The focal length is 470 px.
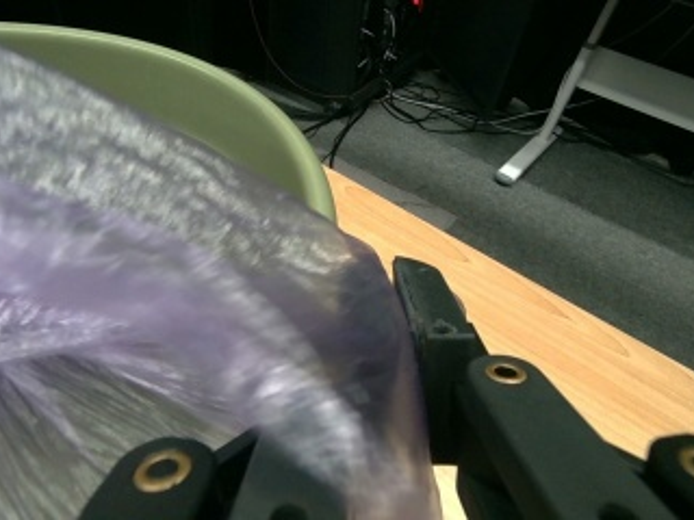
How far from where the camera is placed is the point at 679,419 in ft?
1.10

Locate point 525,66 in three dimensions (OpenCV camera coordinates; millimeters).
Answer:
(621, -674, 1634)

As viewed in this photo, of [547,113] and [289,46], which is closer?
[289,46]

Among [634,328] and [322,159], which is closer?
[634,328]

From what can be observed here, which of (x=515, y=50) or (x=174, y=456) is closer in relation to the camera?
(x=174, y=456)

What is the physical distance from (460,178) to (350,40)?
1.892ft

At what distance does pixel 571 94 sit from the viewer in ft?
5.37

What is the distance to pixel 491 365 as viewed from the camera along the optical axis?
71mm

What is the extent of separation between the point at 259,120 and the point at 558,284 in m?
1.31

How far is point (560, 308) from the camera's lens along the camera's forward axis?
390 mm

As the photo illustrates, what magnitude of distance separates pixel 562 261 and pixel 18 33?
143.5 centimetres

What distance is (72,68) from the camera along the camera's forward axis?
191 mm

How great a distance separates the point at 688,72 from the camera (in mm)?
1570

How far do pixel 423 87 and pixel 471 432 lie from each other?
2079 millimetres

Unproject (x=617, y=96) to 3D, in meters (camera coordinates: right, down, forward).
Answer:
(0.916, -0.555, 1.594)

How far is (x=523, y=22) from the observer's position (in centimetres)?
144.6

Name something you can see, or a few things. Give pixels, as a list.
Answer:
- purple film [103, 315]

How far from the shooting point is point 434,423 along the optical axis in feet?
0.26
